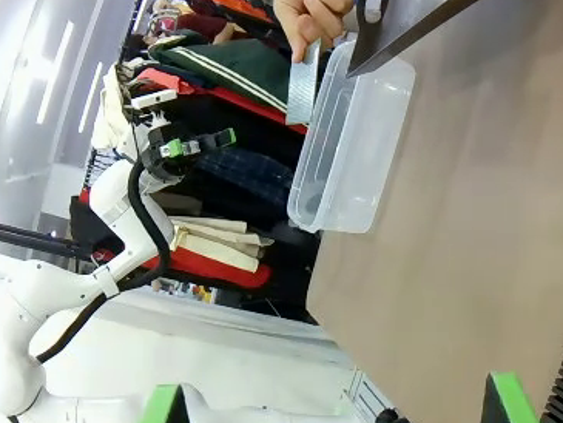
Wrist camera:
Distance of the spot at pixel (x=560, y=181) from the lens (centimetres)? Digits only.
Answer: 48.3
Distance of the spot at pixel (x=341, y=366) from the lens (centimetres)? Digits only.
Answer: 216.8
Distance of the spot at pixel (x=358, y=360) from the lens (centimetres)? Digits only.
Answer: 82.3
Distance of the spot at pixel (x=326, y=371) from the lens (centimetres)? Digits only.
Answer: 215.8
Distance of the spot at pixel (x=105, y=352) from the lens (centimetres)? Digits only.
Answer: 194.5
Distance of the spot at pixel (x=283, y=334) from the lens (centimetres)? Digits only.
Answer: 234.1
